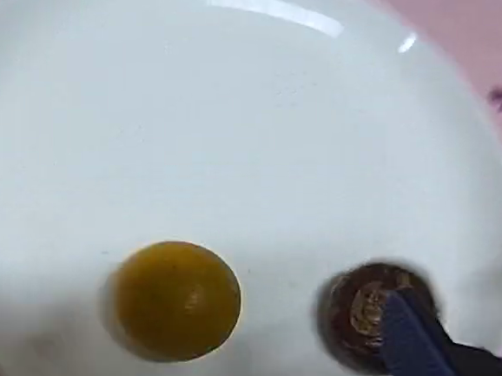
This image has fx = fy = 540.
To slide the orange fruit located at [175, 293] to the nearest side edge of the photo, which way should it move, right or left?
Answer:
Left
A crop window starts centred on the image; to bring it closer to the orange fruit located at [175, 293], should it slide right or left?
Answer:
Left
